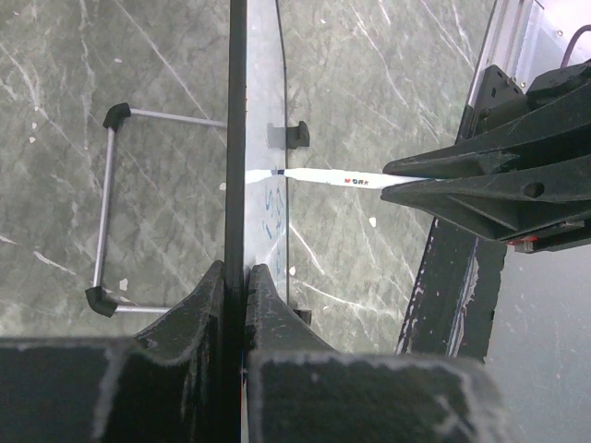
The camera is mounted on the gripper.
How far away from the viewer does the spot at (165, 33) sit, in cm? 33.0 cm.
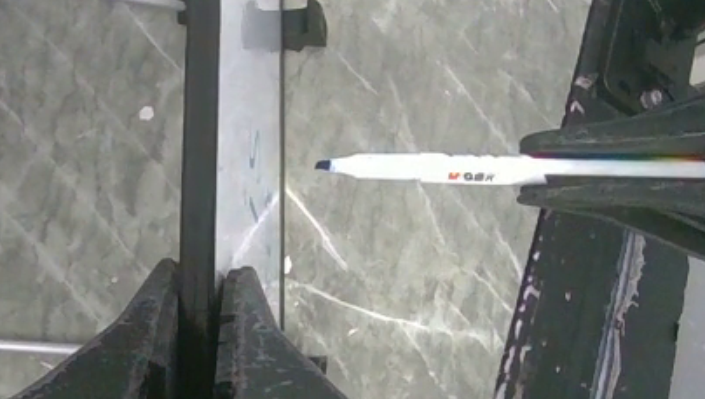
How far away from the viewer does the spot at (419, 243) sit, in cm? 39.5 cm.
